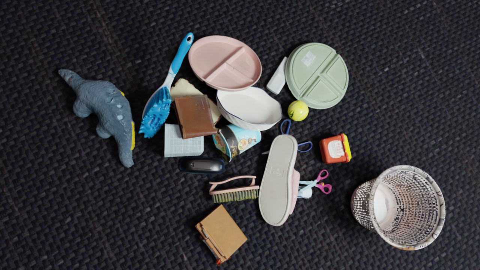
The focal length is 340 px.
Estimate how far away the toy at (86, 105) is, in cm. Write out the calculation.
Edges: (58, 69), (133, 148)
Actual size across the line of sight: about 31.4 cm
Size in pixels = sqrt((133 - 58)^2 + (148 - 69)^2) = 109 px
Depth = focal length * actual size / size in pixels = 340 * 31.4 / 109 = 97.9 cm
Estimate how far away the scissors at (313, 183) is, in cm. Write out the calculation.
Edges: (298, 190), (331, 189)
Actual size across the line of sight: about 10.1 cm
Size in pixels = sqrt((331 - 298)^2 + (190 - 189)^2) = 33 px
Depth = focal length * actual size / size in pixels = 340 * 10.1 / 33 = 104.1 cm
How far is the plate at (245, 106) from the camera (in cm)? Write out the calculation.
Edges: (218, 108), (281, 109)
Actual size across the line of sight: about 18.7 cm
Size in pixels = sqrt((281 - 218)^2 + (109 - 108)^2) = 63 px
Depth = focal length * actual size / size in pixels = 340 * 18.7 / 63 = 100.9 cm
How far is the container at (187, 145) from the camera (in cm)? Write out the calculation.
Edges: (164, 140), (203, 140)
Actual size across the line of sight: about 11.5 cm
Size in pixels = 203 - 164 = 39 px
Depth = focal length * actual size / size in pixels = 340 * 11.5 / 39 = 100.3 cm
